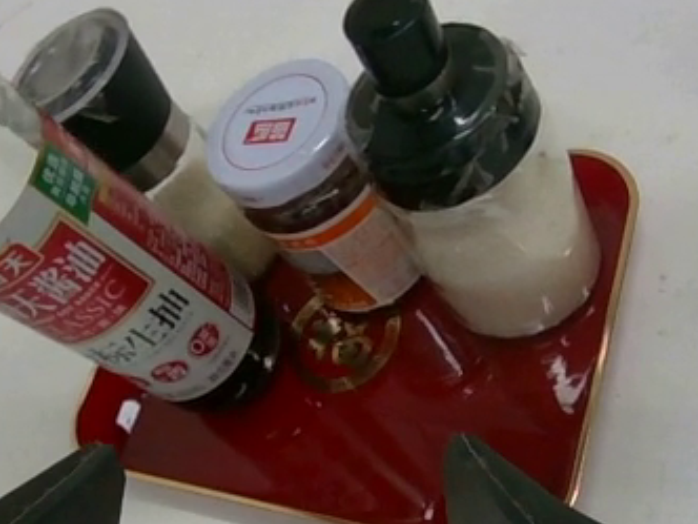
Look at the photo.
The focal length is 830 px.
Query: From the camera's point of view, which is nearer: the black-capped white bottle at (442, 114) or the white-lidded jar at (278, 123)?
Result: The black-capped white bottle
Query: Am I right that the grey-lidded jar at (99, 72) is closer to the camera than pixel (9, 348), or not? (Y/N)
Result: Y
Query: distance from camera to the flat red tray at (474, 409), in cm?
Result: 31.8 cm
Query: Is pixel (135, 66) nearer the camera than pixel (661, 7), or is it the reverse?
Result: Pixel (135, 66)
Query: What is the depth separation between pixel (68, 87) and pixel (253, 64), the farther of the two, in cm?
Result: 19.5 cm
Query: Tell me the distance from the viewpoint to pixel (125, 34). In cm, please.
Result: 32.0 cm
